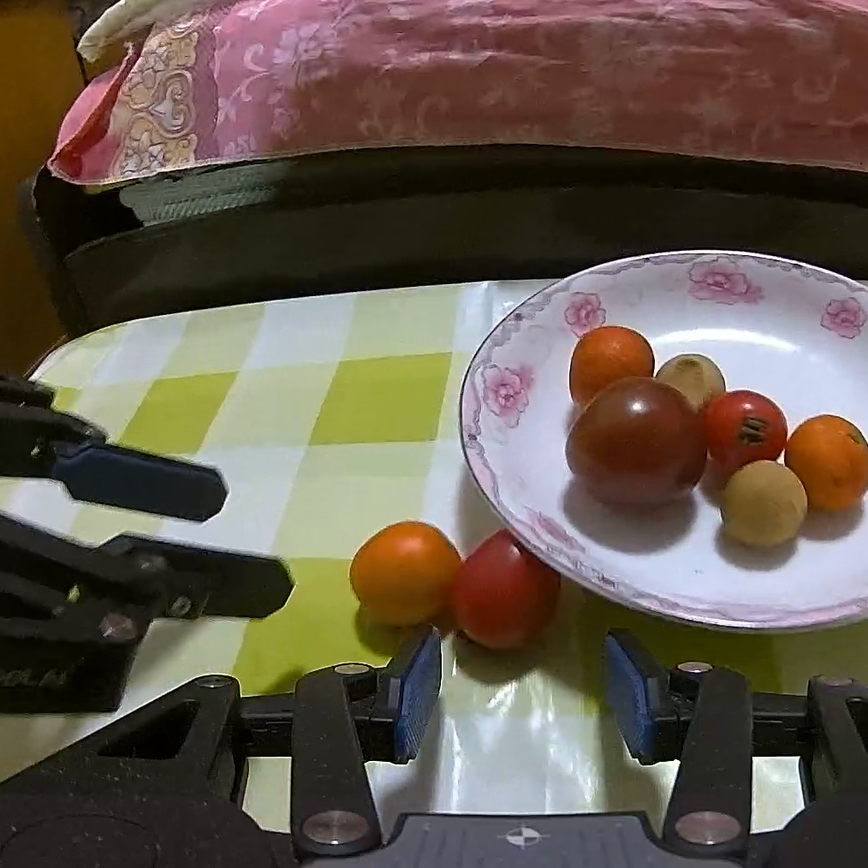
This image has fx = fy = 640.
Picture-wise, does getting the large dark red tomato at <637, 441> to the orange fruit at <406, 573> require moving it down or up?
down
Which side of the image would the large dark red tomato at <637, 441> move toward on its way to the orange fruit at <406, 573>, the left or the right?
left
Does the large dark red tomato at <637, 441> measure wider than 30 millimetres? True or false?
true
Does the orange fruit at <406, 573> measure narrower than 13 millimetres? True or false?
false
